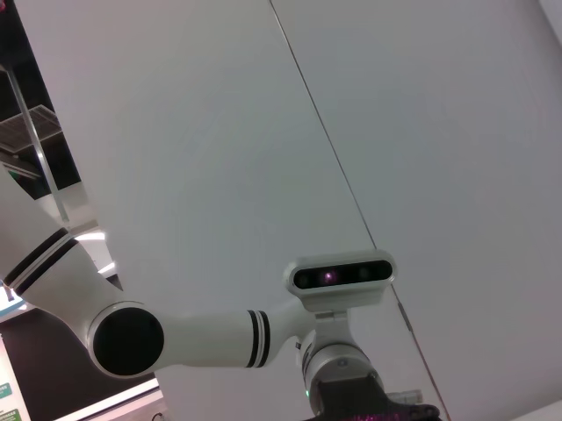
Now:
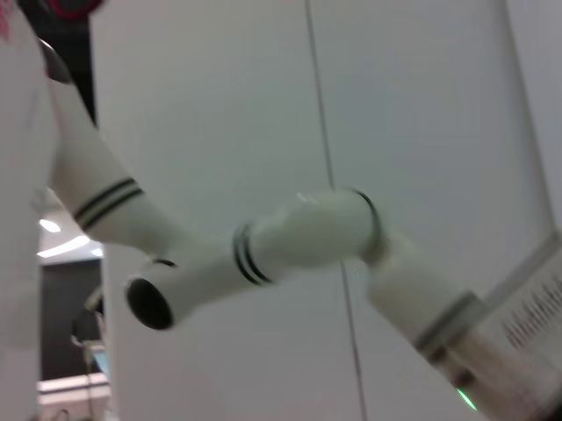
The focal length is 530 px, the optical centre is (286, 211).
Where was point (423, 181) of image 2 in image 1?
[434, 106]
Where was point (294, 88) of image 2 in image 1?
[265, 44]
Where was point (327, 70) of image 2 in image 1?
[295, 13]
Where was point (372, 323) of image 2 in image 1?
[415, 276]
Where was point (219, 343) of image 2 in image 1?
hidden
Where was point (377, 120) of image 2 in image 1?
[365, 52]
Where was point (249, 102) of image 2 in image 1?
[221, 74]
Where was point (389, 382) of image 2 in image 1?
[450, 335]
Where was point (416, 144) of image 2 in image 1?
[416, 66]
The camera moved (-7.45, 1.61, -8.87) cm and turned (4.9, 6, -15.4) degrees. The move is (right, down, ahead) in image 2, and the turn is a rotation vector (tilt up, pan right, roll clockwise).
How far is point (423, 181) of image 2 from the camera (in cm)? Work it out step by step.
Same point in image 1: (434, 106)
Lens distortion: small
Without the rotation = (434, 106) rotated by (-4.9, -6, 15.4) degrees = (391, 188)
Disparity in x = 391 − 423 = -32 px
Pixels from centre = 391 − 286 = 105 px
Depth = (focal length × move right − pixels from centre × move ahead) ÷ disparity = (530 × (-7.45) − 105 × (-8.87)) ÷ (-32) = (-3948.5 − (-931.35)) ÷ (-32) = -3017.15 ÷ (-32) = 94.3 cm
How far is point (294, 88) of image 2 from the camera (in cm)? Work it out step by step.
Same point in image 1: (265, 44)
Lens distortion: small
Without the rotation = (265, 44) rotated by (-4.9, -6, 15.4) degrees = (249, 84)
Disparity in x = 249 − 294 = -45 px
Pixels from centre = 249 − 286 = -37 px
Depth = (focal length × move right − pixels from centre × move ahead) ÷ disparity = (530 × (-7.45) − (-37) × (-8.87)) ÷ (-45) = (-3948.5 − 328.19) ÷ (-45) = -4276.69 ÷ (-45) = 95.0 cm
